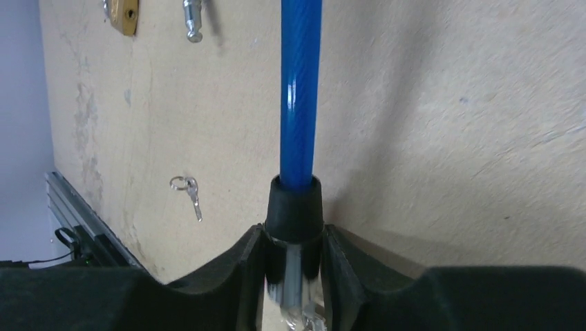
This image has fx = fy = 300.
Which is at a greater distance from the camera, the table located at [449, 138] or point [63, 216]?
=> point [63, 216]
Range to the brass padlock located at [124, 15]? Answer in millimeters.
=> 252
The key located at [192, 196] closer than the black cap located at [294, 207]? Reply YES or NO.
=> NO
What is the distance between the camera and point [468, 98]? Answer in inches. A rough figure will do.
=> 4
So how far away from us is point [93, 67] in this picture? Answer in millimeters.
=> 348
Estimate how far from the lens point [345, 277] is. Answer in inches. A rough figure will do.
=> 3
